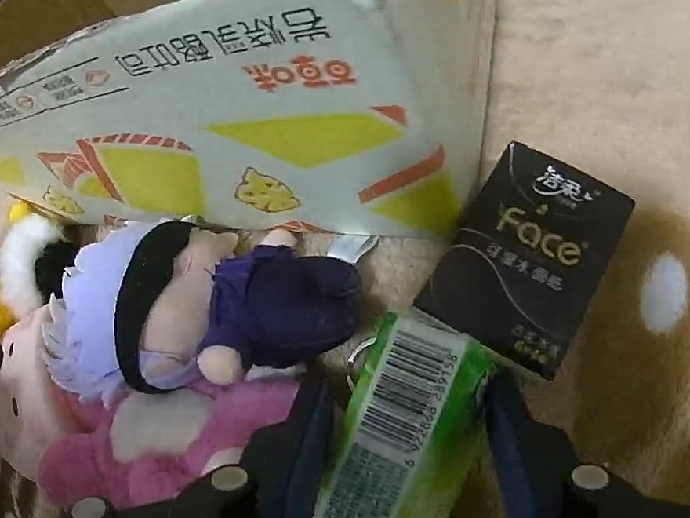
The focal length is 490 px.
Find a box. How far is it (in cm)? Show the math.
Position in the image: (526, 260)
Edge pixels: (460, 221), (593, 291)
Apparent size = √((593 - 460)² + (291 - 221)²) = 150 px
True size ≈ 4.5 cm
Distance from the camera = focal length × true size / apparent size = 490 × 4.5 / 150 = 14.7 cm
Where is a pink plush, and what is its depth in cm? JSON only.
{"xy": [81, 466], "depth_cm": 12.6}
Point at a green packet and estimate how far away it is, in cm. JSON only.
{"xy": [412, 430], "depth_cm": 10.4}
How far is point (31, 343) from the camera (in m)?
0.153
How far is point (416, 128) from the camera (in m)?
0.112
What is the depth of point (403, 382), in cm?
10.8
